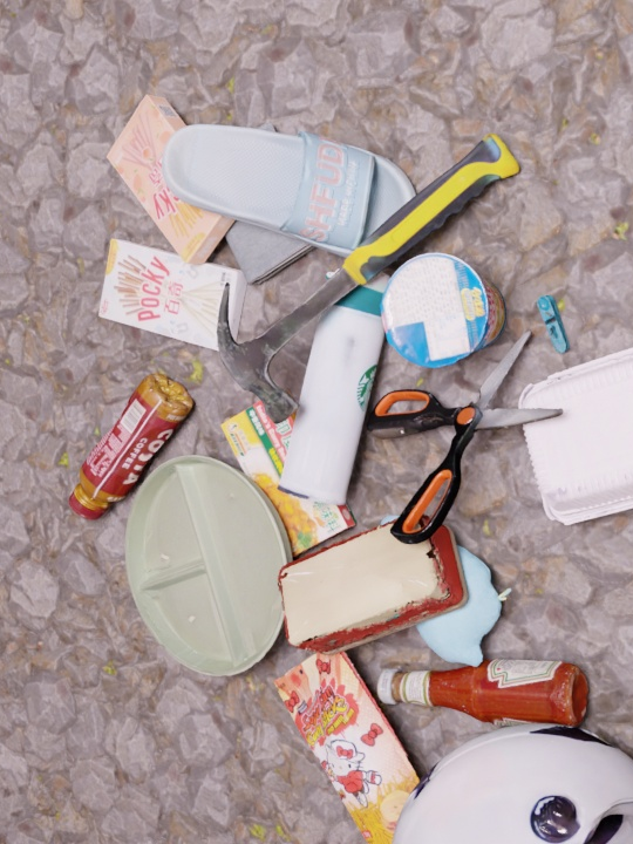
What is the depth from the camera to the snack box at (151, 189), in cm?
107.6
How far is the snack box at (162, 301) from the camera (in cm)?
111.6
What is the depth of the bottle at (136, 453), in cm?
113.6
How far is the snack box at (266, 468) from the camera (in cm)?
109.0
